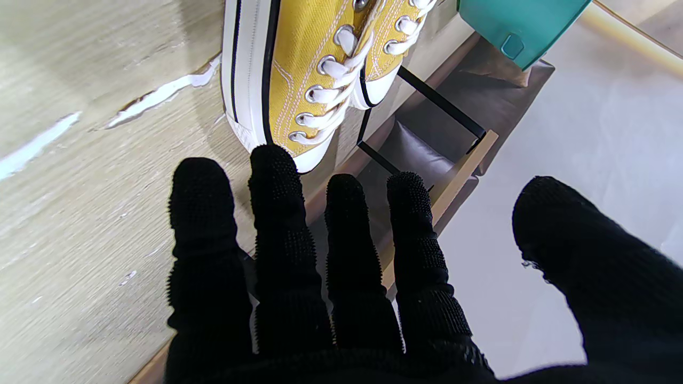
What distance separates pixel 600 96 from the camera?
0.648m

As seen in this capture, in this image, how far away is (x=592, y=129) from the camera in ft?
2.024

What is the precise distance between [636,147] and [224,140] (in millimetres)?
810

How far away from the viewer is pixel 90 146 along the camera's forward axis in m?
0.131

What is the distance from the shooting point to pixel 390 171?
1.722 feet

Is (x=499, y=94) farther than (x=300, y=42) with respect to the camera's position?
Yes

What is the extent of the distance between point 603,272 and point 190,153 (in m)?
0.209

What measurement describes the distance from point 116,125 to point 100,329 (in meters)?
0.210

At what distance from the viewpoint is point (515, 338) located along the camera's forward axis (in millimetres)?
473

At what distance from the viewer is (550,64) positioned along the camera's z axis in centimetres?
66.8

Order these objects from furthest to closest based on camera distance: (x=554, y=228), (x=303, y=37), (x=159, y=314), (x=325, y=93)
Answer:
(x=159, y=314), (x=325, y=93), (x=303, y=37), (x=554, y=228)

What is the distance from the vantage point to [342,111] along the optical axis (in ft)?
0.665

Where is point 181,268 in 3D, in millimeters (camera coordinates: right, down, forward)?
(-49, 23, 86)

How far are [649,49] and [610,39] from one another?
0.321 feet

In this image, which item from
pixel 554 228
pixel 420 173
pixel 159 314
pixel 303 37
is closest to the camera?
pixel 554 228

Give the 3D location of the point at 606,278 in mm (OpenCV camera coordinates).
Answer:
(57, 20, 64)

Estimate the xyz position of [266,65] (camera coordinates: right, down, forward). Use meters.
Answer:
(-0.040, -0.061, 0.142)

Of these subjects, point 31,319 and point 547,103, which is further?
point 547,103

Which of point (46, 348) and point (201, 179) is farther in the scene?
point (46, 348)

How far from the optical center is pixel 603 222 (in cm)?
7.0

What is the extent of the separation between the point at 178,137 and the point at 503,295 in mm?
531

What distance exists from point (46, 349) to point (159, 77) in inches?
8.56

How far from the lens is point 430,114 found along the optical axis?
605 mm
